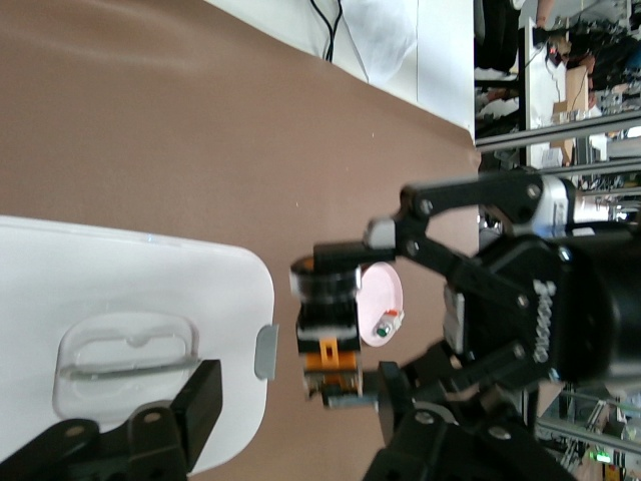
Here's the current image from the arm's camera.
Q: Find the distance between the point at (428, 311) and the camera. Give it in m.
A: The depth is 1.051m.
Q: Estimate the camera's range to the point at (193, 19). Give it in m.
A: Looks like 0.552m.
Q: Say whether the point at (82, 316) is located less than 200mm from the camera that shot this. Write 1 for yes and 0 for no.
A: 0
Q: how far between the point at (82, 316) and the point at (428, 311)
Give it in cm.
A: Roughly 88.6cm in a straight line.
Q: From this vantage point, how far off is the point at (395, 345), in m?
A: Its depth is about 0.935m.
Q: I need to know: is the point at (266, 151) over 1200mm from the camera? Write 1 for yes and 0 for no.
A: 0
